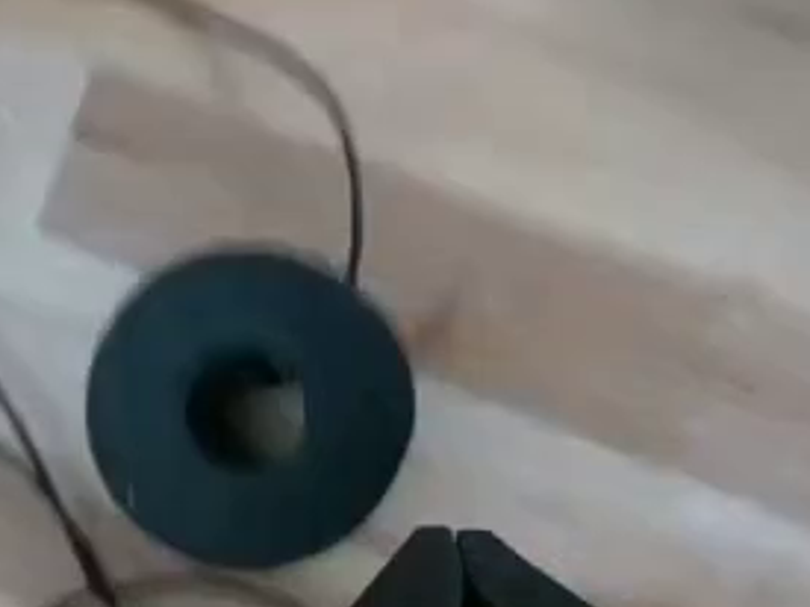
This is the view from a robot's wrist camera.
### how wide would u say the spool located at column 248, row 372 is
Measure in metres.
0.065 m.

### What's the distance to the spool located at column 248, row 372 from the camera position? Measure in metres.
0.209 m.

